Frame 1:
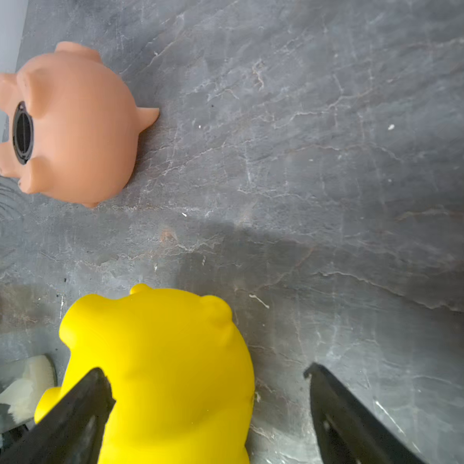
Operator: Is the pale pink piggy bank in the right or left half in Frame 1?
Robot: left
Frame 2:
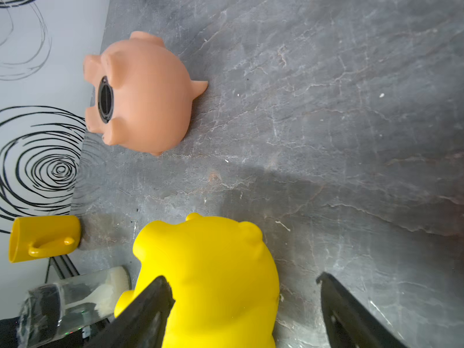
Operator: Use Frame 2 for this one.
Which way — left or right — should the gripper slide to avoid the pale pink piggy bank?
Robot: right
